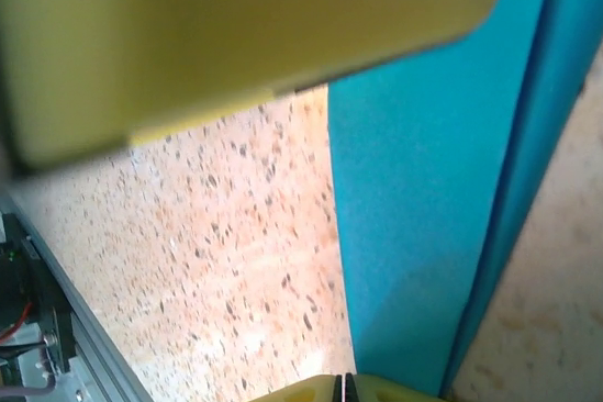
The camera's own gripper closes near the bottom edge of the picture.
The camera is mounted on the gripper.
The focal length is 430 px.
How far should the fingers shift up or down, in the wrist frame, to be in line with the paper seen at 425,211 in inches? Count down as positive.
-1.7

Gripper needs to go left or right to reach the paper seen at 425,211?
right

